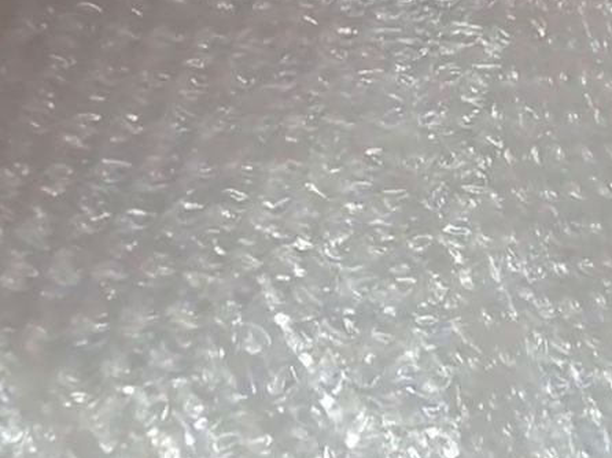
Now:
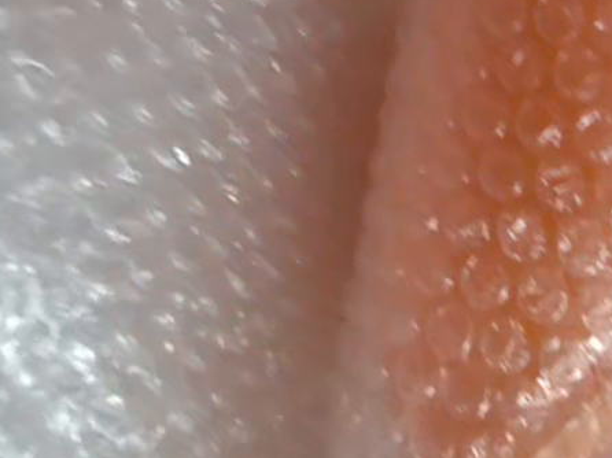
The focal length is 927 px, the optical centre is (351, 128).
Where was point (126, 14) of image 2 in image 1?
[595, 18]
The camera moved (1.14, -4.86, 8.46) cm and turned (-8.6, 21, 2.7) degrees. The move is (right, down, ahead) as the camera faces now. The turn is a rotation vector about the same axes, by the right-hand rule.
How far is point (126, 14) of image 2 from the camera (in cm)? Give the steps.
Match in image 1: (595, 18)
Lens distortion: small, but non-square pixels can throw off triangulation
Estimated depth: about 17.1 cm
